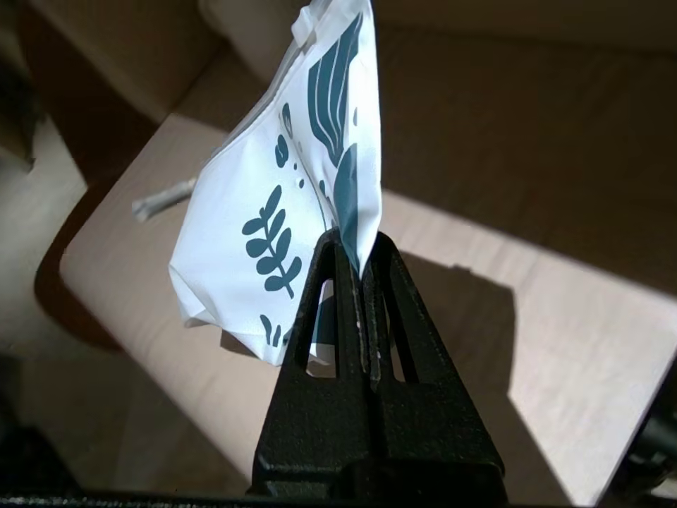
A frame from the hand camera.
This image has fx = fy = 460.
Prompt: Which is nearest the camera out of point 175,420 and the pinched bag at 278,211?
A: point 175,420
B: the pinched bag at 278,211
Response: B

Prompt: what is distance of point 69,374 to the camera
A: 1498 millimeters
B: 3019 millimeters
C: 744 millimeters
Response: A

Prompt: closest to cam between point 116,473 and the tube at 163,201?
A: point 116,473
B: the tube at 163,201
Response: B

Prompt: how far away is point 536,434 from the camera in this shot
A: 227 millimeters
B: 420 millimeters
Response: A

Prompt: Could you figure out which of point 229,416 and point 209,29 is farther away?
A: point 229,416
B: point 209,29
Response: B

